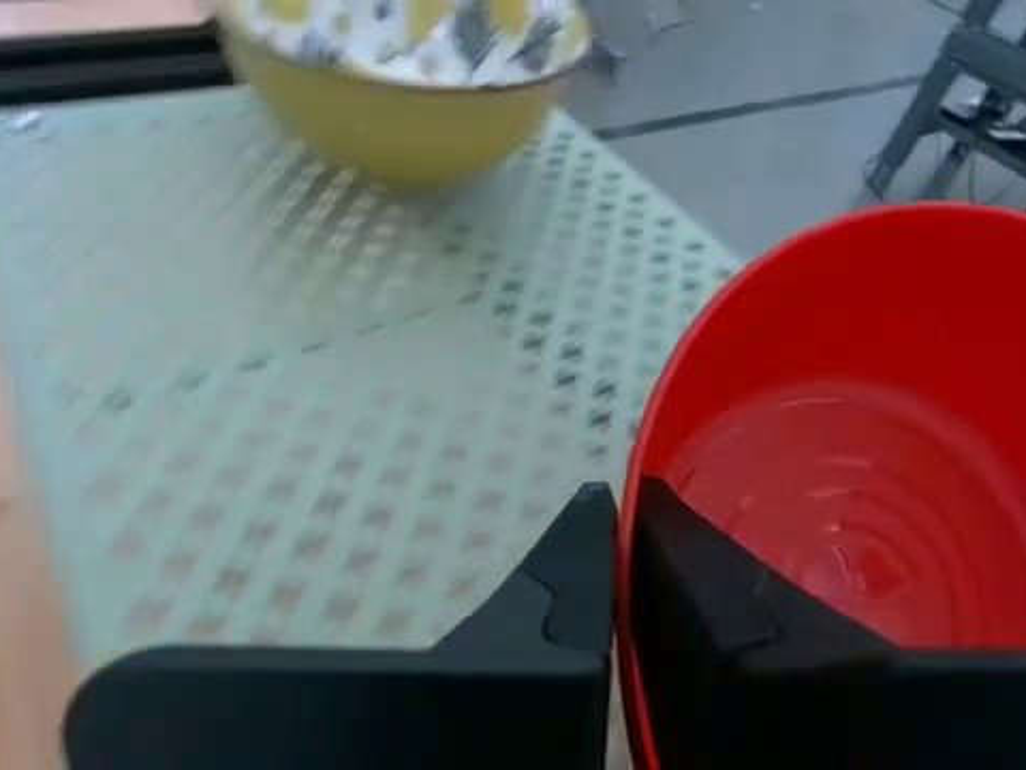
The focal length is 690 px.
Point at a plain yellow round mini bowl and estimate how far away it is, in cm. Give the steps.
Pixel: (420, 135)
Opposite edges: (256, 90), (551, 101)
Size in the image = sqrt((551 - 256)**2 + (101 - 90)**2) = 295 px
Actual size ~ 8.4 cm
Depth = focal length * actual size / size in the image = 690 * 8.4 / 295 = 19.6 cm
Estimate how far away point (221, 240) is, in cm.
20.3
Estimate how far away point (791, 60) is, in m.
3.043
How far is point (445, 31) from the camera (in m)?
0.262
